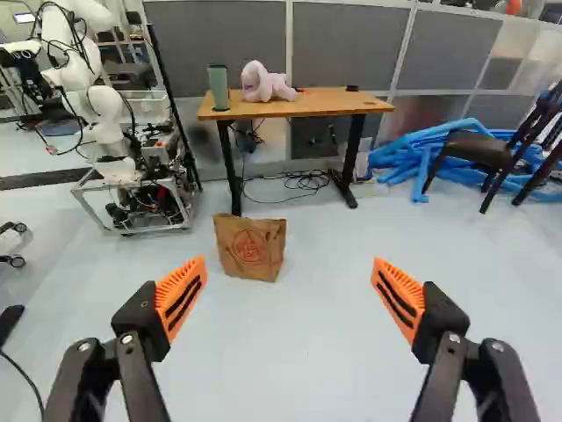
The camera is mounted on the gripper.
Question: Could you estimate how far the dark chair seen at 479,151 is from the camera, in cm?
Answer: ~139.6 centimetres

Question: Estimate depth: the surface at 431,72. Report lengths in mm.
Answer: ~1618 millimetres

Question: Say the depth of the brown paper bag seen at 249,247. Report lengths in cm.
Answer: ~107.7 centimetres

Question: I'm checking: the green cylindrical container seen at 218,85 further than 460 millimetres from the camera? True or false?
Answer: true

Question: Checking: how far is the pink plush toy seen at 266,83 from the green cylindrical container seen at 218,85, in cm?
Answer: ~26.1 centimetres

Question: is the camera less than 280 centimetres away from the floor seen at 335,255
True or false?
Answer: true

